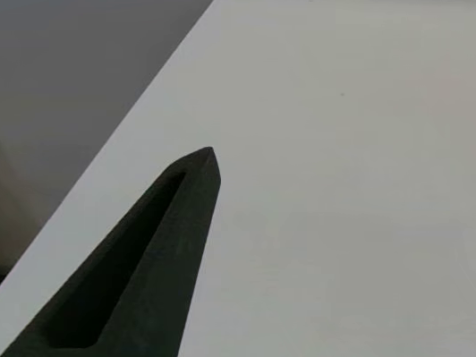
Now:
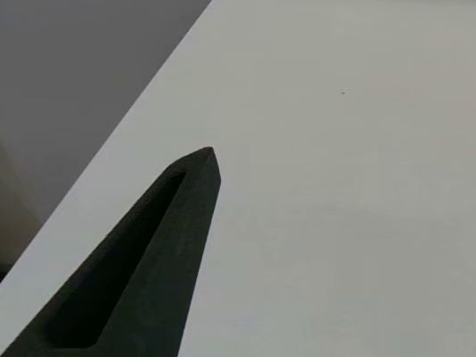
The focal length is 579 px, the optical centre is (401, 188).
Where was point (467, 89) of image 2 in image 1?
[466, 91]
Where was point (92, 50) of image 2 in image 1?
[92, 52]
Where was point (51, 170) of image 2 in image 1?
[50, 172]
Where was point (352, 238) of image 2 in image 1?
[351, 239]
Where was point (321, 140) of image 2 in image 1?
[320, 142]
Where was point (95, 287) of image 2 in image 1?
on the gripper
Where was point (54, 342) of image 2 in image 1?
on the gripper
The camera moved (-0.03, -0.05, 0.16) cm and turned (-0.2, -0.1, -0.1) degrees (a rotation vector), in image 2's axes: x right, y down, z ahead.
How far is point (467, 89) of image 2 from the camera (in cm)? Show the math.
In image 1: (466, 91)
Lens distortion: small
Without the rotation = (466, 91) rotated by (0.2, 0.1, 0.1) degrees = (467, 89)
Disparity in x = 467 - 467 = 0 px, too small to triangulate
Depth ≈ 54.7 cm
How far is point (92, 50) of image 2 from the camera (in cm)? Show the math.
In image 1: (92, 52)
Lens distortion: small
Without the rotation = (92, 52) rotated by (0.2, 0.1, 0.1) degrees = (93, 49)
Disparity in x = 93 - 92 = 1 px, too small to triangulate
Depth ≈ 75.6 cm
